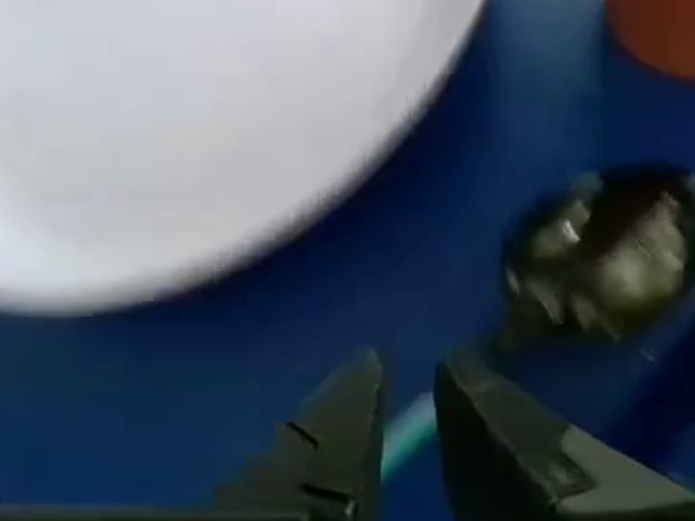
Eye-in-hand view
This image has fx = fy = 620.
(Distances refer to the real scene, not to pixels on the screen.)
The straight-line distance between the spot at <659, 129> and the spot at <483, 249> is 6 centimetres.
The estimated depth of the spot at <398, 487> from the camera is 16 centimetres.
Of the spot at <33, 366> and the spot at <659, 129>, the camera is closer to the spot at <659, 129>.
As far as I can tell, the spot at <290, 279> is 19 centimetres from the camera.
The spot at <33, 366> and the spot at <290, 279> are 10 centimetres apart.
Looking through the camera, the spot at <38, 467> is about 20 centimetres away.
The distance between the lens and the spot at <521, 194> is 18 centimetres.
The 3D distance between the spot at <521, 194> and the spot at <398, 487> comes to 9 centimetres.
